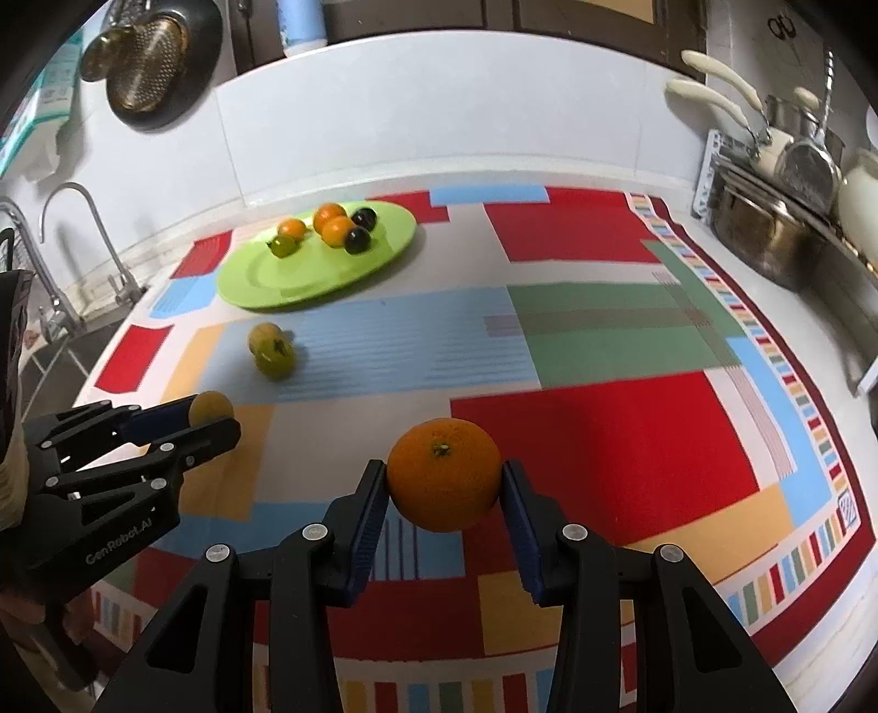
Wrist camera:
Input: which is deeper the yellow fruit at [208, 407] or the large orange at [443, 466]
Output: The yellow fruit.
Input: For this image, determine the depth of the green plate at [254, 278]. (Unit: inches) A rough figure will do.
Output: 12 inches.
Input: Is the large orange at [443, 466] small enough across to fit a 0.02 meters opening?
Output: Nope.
